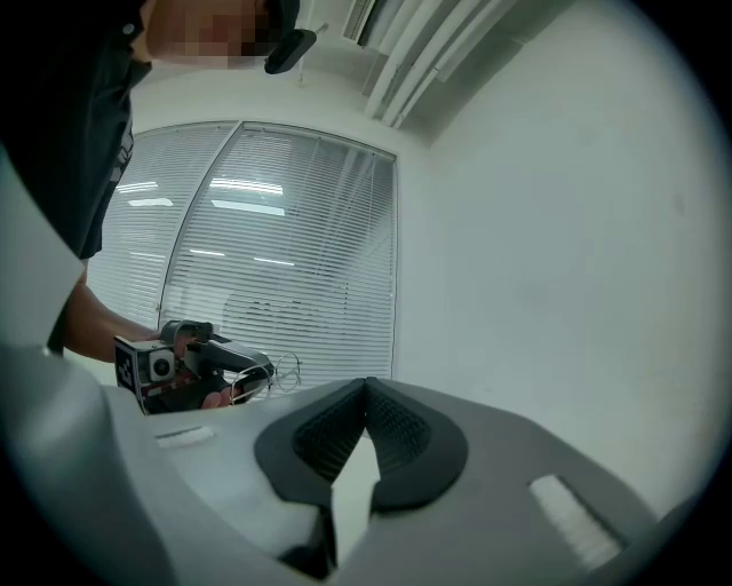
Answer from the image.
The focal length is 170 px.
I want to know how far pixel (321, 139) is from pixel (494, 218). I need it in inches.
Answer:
39.3
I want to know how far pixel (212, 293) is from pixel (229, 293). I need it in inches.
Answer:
3.0
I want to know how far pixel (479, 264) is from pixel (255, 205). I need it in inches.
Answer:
38.8
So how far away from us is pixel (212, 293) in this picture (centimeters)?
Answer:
55.3
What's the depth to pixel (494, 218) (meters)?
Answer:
0.552
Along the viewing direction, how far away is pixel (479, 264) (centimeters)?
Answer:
61.5
